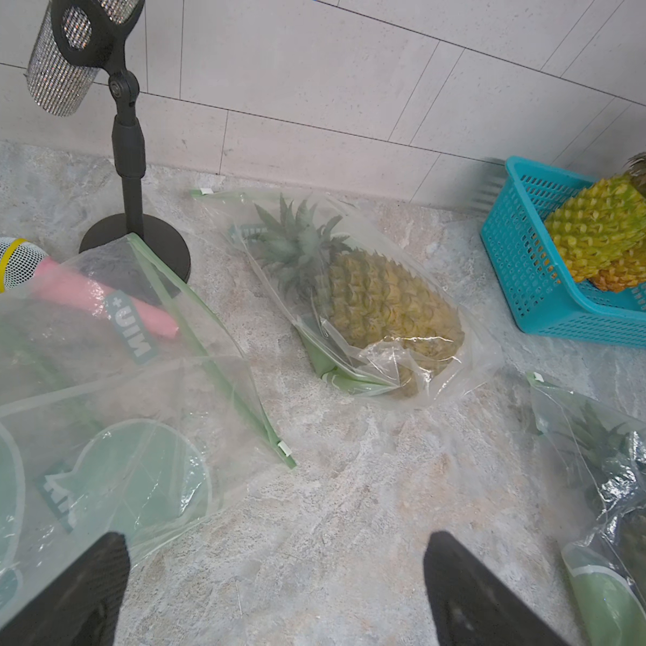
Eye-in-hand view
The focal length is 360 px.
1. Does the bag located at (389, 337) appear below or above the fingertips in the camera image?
above
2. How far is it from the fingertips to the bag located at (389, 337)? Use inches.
9.4 inches
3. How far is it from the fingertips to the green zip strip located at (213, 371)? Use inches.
10.6 inches
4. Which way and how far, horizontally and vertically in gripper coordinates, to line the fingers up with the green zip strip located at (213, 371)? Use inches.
left 2.6 inches, down 3.9 inches
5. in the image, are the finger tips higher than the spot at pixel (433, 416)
no
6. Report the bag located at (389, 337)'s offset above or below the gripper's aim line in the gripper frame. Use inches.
down 2.0 inches
